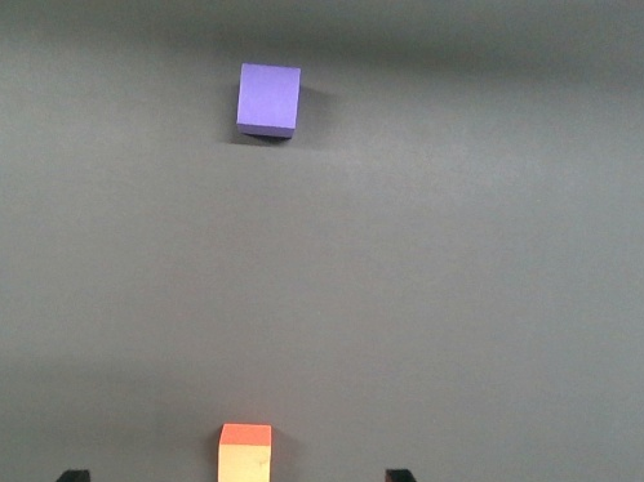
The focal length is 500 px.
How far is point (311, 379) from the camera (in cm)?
62.4
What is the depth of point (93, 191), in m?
0.590
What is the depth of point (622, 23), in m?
0.546
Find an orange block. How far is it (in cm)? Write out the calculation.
Location: (244, 460)
Edges: (217, 458), (271, 460)
Apparent size = sqrt((271 - 217)**2 + (460 - 458)**2) = 54 px
Real size ~ 6.3 cm
Distance = focal length * real size / apparent size = 500 * 6.3 / 54 = 58.3 cm
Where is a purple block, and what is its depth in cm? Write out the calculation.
Location: (269, 101)
Edges: (237, 98), (299, 104)
Apparent size = sqrt((299 - 237)**2 + (104 - 98)**2) = 62 px
Real size ~ 6.4 cm
Distance = focal length * real size / apparent size = 500 * 6.4 / 62 = 51.6 cm
